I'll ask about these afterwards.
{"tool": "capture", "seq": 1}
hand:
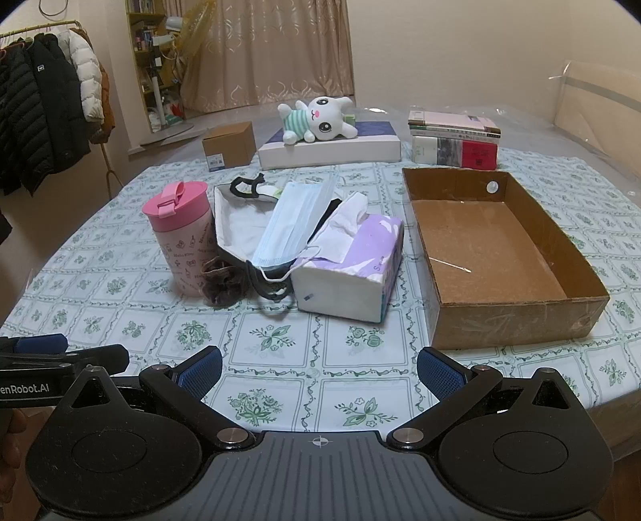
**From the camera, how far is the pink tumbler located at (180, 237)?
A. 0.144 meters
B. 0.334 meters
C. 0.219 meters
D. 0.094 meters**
B

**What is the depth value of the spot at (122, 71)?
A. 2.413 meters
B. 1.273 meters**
B

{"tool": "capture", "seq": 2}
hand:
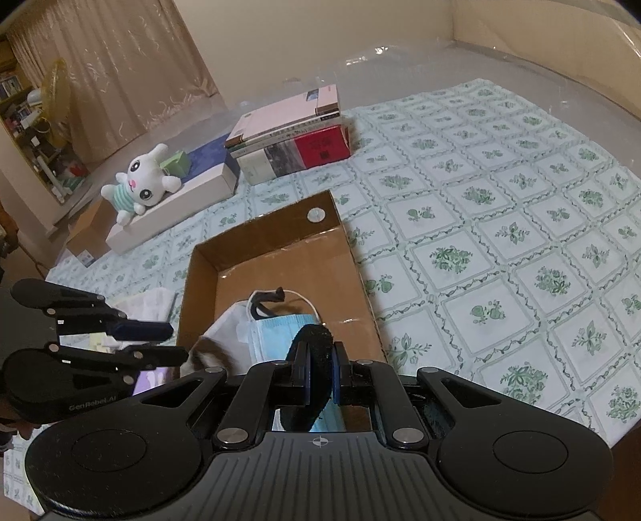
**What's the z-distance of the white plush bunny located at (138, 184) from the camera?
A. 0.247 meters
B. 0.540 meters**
B

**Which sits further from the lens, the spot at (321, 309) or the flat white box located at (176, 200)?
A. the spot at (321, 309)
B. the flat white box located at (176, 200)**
B

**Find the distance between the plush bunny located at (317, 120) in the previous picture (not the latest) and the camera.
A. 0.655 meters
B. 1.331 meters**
A

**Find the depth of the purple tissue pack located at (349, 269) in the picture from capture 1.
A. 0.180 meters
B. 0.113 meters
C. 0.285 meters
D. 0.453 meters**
C

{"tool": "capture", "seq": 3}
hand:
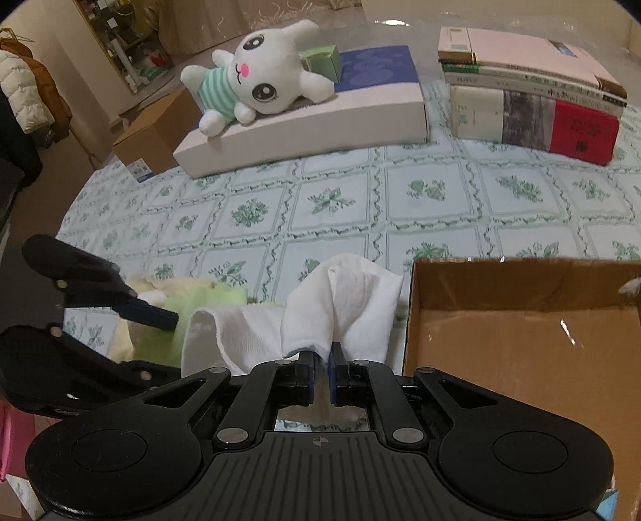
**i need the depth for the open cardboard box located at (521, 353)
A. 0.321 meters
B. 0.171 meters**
B

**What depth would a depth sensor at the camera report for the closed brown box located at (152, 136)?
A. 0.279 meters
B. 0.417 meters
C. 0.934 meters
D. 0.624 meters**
B

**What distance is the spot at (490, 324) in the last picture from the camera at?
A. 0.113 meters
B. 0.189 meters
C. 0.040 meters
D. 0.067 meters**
B

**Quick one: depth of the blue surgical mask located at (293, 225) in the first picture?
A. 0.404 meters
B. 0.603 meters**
A

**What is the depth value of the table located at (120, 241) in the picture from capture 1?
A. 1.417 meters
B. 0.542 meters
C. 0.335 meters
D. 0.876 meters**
B

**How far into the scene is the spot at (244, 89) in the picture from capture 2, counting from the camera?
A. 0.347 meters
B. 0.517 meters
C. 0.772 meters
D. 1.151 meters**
D

